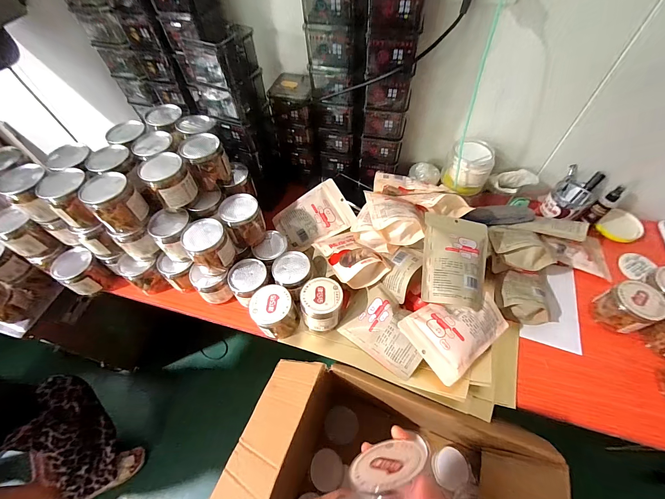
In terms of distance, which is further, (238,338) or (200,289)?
(238,338)

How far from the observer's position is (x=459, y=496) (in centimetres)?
62.0

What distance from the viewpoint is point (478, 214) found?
2.362 ft

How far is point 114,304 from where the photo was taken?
3.636 ft

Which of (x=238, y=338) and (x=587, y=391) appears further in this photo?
(x=238, y=338)

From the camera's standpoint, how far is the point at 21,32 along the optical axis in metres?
0.75

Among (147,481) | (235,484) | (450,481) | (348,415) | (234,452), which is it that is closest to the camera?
(235,484)

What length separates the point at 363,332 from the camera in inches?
23.24

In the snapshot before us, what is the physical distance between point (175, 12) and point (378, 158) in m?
0.50

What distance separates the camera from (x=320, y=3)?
49.8cm

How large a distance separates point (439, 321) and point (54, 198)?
0.74 m

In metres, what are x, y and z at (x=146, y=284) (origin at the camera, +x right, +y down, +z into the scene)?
(-0.412, 0.077, 0.651)

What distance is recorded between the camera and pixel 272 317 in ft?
1.80

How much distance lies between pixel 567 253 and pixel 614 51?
0.40 metres

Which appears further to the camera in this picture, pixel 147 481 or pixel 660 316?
pixel 147 481

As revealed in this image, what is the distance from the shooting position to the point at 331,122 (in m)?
0.68

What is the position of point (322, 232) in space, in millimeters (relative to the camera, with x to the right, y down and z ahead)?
(-23, -40, 710)

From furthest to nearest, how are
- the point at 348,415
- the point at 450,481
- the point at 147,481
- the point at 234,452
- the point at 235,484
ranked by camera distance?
1. the point at 147,481
2. the point at 348,415
3. the point at 450,481
4. the point at 234,452
5. the point at 235,484

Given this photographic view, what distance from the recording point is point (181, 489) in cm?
109.0

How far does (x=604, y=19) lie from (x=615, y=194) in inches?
14.16

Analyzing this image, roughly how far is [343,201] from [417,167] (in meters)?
0.21

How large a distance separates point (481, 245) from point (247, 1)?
69.4 cm

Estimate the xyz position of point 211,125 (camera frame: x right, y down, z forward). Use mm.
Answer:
(-266, -273, 648)
